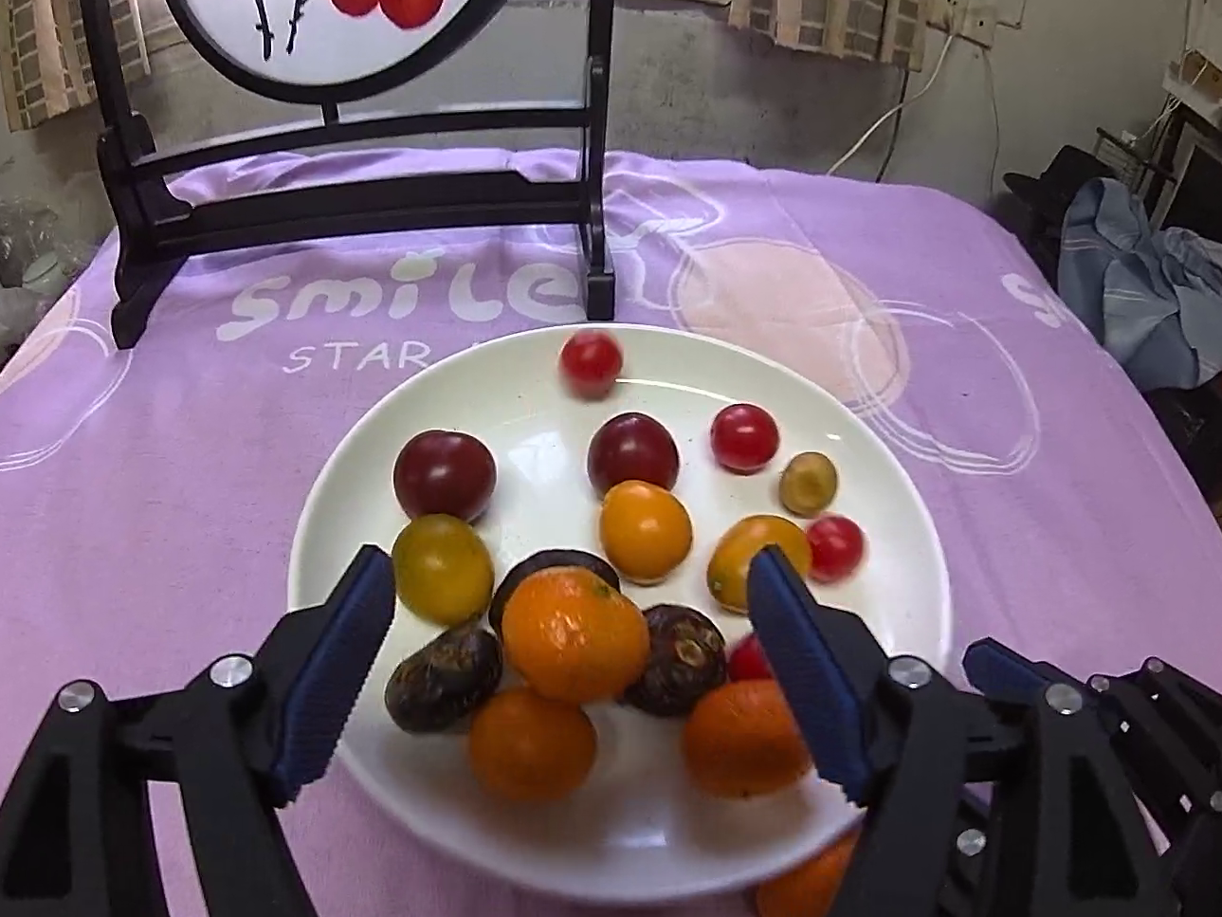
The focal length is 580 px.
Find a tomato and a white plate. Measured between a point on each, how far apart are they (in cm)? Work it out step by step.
Tomato: pixel (744, 435), depth ≈ 25.1 cm
White plate: pixel (633, 837), depth ≈ 14.7 cm
Difference in the image plane ≈ 13.6 cm
Depth difference = 25.1 − 14.7 = 10.4 cm
Distance = √(difference in the image plane² + depth difference²) = √(13.6² + 10.4²) = 17.1 cm
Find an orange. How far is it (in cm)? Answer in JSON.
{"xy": [575, 636], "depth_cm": 15.0}
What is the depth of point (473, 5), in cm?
24.9
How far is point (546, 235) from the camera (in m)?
0.409
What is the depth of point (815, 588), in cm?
21.8
